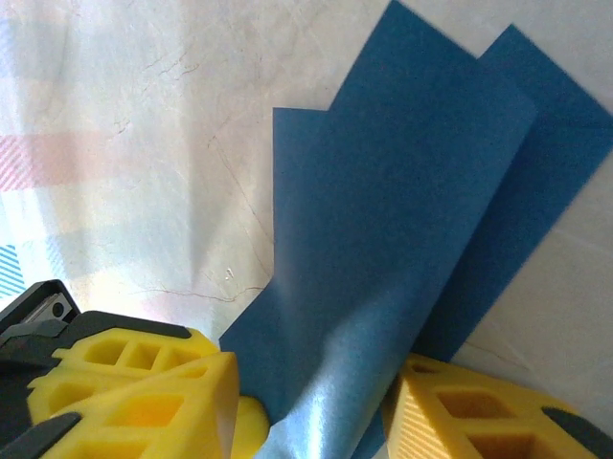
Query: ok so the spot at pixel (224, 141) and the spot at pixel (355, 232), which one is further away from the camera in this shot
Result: spot at pixel (224, 141)
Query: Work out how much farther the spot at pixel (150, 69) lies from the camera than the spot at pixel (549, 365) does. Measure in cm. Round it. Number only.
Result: 8
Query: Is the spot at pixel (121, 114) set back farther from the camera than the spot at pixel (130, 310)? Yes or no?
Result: no
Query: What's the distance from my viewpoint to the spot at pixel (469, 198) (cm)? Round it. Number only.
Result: 7
